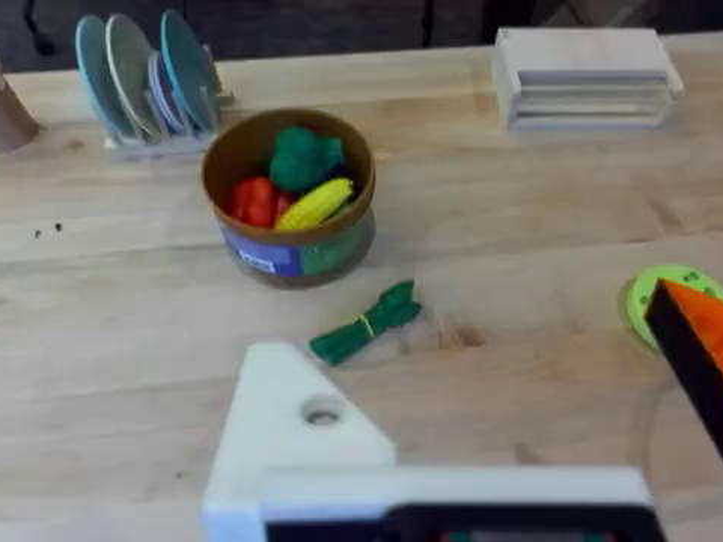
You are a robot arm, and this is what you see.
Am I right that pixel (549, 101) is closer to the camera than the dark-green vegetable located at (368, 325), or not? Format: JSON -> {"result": false}
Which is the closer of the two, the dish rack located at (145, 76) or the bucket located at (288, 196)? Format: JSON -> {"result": "bucket"}
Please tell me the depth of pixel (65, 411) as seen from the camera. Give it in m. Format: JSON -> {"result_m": 0.44}
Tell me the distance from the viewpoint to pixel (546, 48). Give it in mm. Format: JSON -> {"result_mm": 599}
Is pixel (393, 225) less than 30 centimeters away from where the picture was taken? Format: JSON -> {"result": false}
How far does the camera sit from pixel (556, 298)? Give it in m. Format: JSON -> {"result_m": 0.49}
